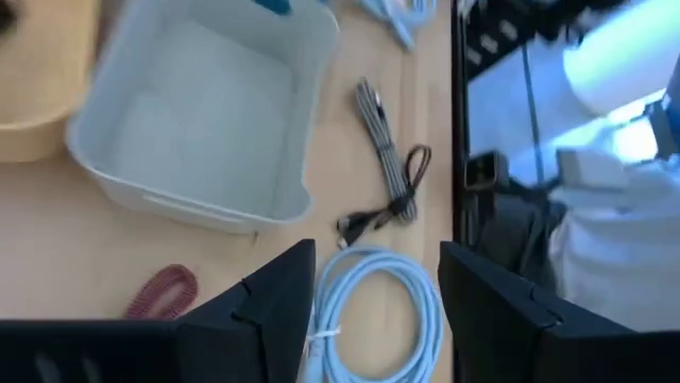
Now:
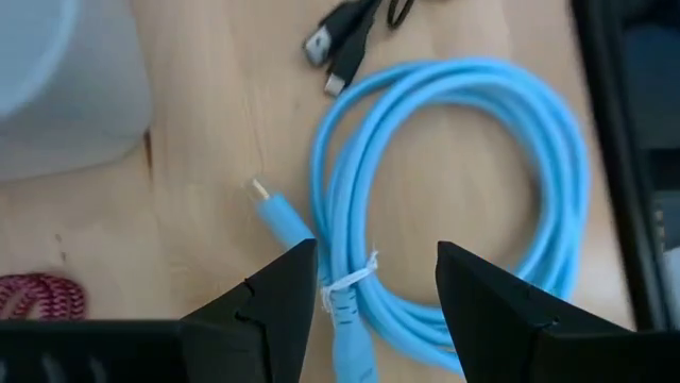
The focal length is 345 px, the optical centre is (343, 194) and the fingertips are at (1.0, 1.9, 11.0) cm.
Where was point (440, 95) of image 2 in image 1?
[387, 267]
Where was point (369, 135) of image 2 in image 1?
[353, 272]
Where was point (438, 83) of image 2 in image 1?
[388, 261]
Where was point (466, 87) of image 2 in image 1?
[399, 268]
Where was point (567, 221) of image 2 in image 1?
[427, 356]
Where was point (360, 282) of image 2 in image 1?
[330, 341]
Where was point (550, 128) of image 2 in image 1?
[430, 303]
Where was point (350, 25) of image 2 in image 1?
[358, 221]
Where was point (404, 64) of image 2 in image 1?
[375, 246]
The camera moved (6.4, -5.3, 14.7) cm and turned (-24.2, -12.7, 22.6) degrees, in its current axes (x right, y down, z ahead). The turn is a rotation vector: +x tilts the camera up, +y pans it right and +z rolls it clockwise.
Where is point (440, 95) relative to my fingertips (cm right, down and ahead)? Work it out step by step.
In image 1: (387, 267)
Lens distortion: small
Without the rotation = (387, 267) rotated by (24.2, 12.7, -22.6) degrees = (466, 82)
Disparity in x = 466 - 440 = 26 px
Pixels from centre = 466 - 343 = 123 px
Depth = (focal length · move right - pixels from centre · move ahead) / disparity = (345 · 6.4 - 123 · 14.7) / 26 = (2208 - 1808.1) / 26 = 399.9 / 26 = 15.4 cm
Right of the camera = (x - centre x) · depth / focal length = (440 - 343) · 15.4 / 345 = 4.3 cm
Down from the camera = (y - centre y) · depth / focal length = (95 - 194) · 15.4 / 345 = -4.4 cm
From the fingertips = (right, down, depth) - fingertips = (4.3, -4.4, 15.4) - (1.0, 1.9, 11.0) = (3.3, -6.3, 4.4) cm
Between the fingers? no
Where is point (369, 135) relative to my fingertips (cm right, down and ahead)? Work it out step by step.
In image 1: (353, 272)
Lens distortion: small
Without the rotation = (353, 272) rotated by (24.2, 12.7, -22.6) degrees = (432, 101)
Disparity in x = 432 - 369 = 63 px
Pixels from centre = 432 - 343 = 89 px
Depth = (focal length · move right - pixels from centre · move ahead) / disparity = (345 · 6.4 - 89 · 14.7) / 63 = (2208 - 1308.3) / 63 = 899.7 / 63 = 14.3 cm
Right of the camera = (x - centre x) · depth / focal length = (369 - 343) · 14.3 / 345 = 1.1 cm
Down from the camera = (y - centre y) · depth / focal length = (135 - 194) · 14.3 / 345 = -2.4 cm
From the fingertips = (right, down, depth) - fingertips = (1.1, -2.4, 14.3) - (1.0, 1.9, 11.0) = (0.1, -4.3, 3.3) cm
Between the fingers? no
